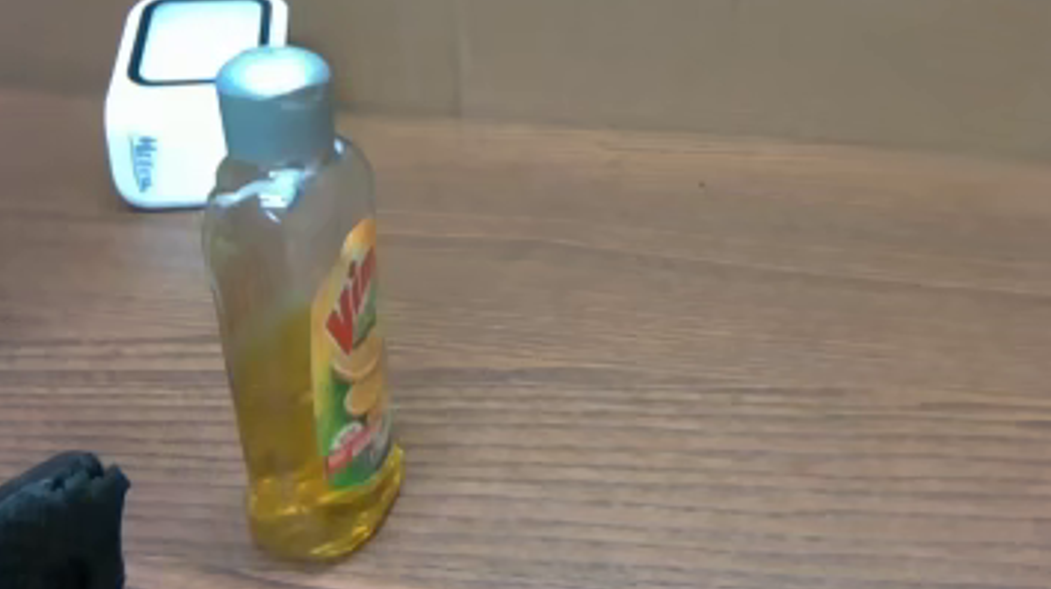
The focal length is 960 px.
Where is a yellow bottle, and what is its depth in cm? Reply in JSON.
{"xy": [291, 202], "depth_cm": 27.0}
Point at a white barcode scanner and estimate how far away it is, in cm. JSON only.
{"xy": [193, 28], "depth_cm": 54.7}
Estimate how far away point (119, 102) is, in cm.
50.0
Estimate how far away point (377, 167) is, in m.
0.578
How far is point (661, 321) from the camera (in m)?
0.443
